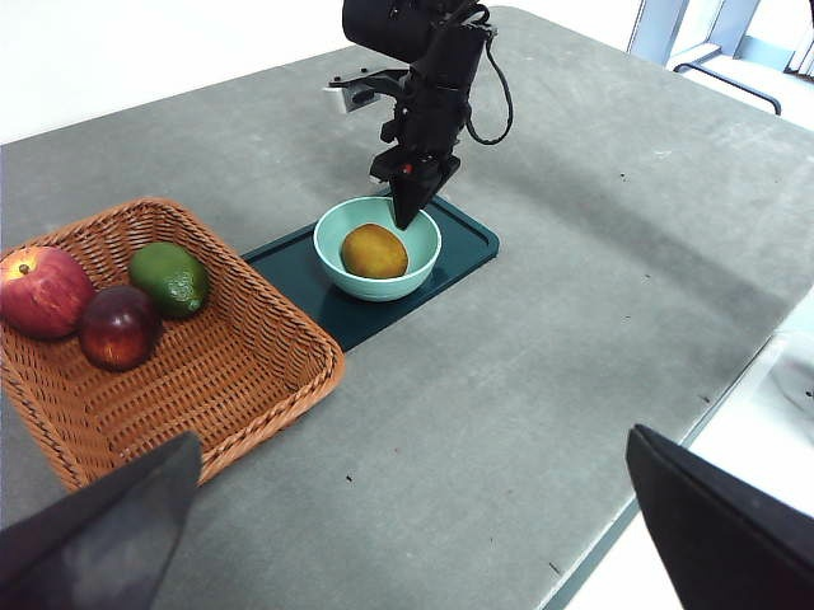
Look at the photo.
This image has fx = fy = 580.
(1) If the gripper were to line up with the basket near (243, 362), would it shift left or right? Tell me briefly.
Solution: The basket near (243, 362) is positioned to the gripper's left.
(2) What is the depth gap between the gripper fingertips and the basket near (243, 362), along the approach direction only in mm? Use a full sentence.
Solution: The remaining forward travel before the fingers are even with the basket near (243, 362) is 341 mm.
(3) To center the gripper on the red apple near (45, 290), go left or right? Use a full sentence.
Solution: With the gripper as reference, the red apple near (45, 290) sits to the left.
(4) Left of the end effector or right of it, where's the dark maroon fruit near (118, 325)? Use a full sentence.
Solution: The dark maroon fruit near (118, 325) lies to the gripper's left.
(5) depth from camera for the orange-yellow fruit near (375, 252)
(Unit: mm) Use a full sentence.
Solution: From the look of it, the orange-yellow fruit near (375, 252) is 548 mm from the camera.
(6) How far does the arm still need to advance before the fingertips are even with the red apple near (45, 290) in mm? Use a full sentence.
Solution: To be level with the red apple near (45, 290), the gripper must still advance 321 mm.
